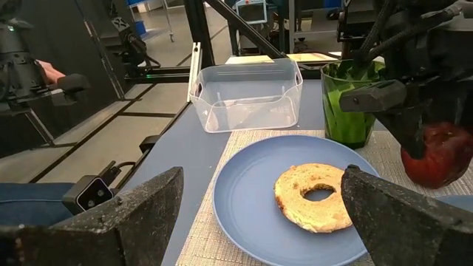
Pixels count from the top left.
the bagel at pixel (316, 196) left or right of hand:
right
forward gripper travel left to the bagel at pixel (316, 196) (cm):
14.1
